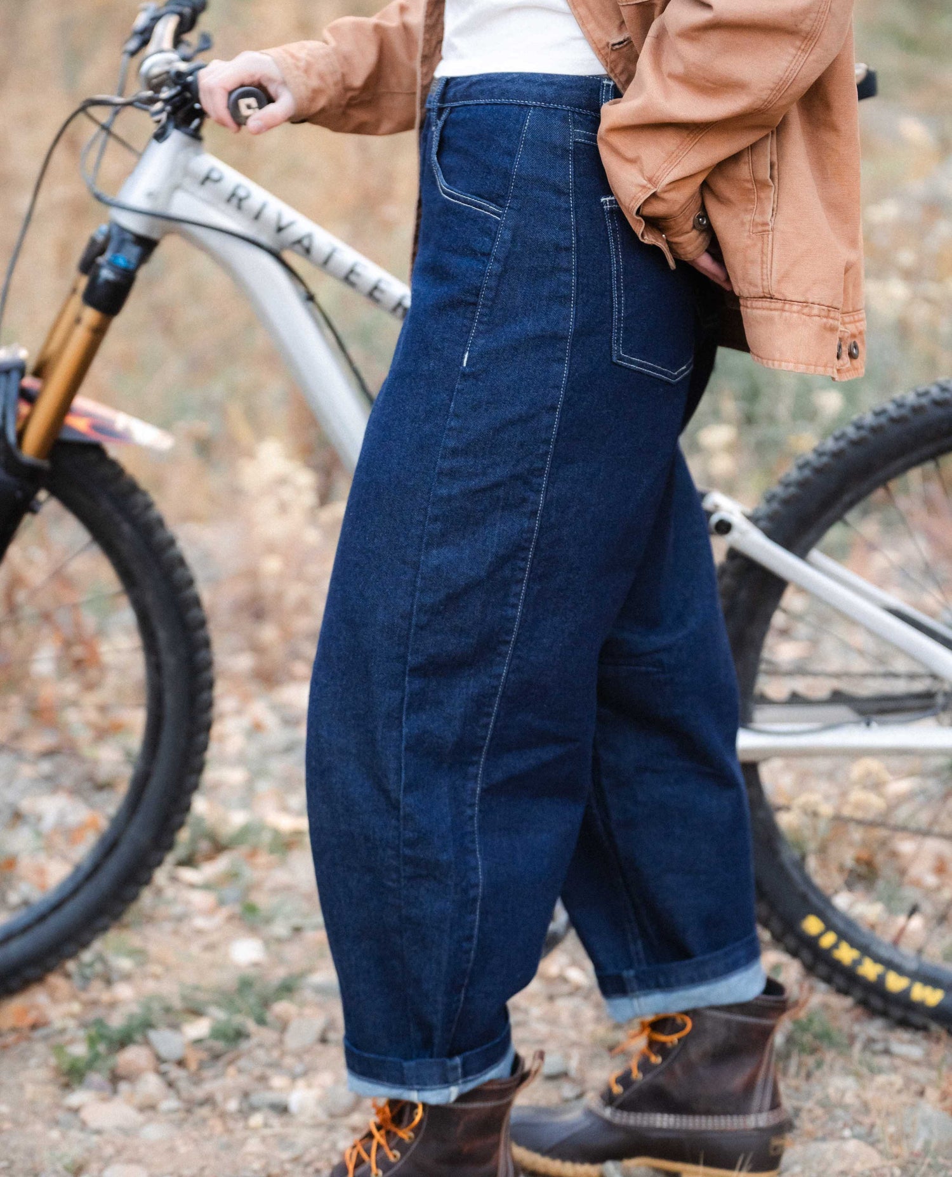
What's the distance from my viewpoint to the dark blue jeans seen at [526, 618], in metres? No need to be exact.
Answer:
From the lens, the dark blue jeans seen at [526, 618] is about 1.7 m away.
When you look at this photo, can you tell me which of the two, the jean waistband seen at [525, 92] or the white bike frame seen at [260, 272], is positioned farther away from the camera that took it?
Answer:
Between the jean waistband seen at [525, 92] and the white bike frame seen at [260, 272], the more distant from the lens is the white bike frame.
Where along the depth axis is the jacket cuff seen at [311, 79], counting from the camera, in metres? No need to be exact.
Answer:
From where the picture was taken, the jacket cuff seen at [311, 79] is about 1.8 m away.
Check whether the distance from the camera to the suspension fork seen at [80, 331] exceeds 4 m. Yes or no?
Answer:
No
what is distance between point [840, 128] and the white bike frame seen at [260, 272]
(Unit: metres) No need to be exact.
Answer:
Taking depth into account, point [840, 128] and the white bike frame seen at [260, 272] are 0.7 m apart.
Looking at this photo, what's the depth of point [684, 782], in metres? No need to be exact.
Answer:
The distance between the lens and point [684, 782] is 1.9 m.
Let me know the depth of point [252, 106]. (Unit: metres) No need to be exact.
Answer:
The distance from the camera to point [252, 106] is 1.8 m.
